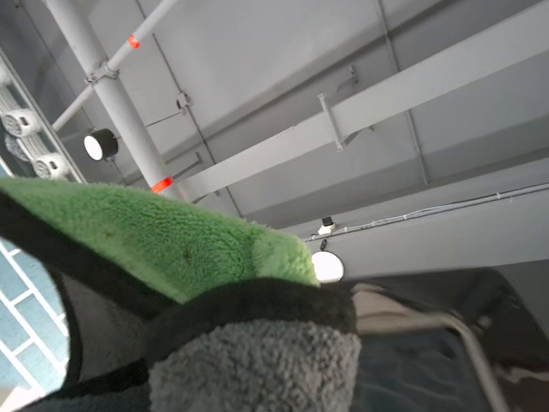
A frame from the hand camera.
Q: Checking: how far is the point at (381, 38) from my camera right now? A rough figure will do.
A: ~2.0m
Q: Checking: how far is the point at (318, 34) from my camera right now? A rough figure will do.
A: ~2.1m
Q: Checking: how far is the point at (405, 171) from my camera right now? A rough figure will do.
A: ~2.2m
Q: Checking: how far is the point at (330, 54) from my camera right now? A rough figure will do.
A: ~2.1m
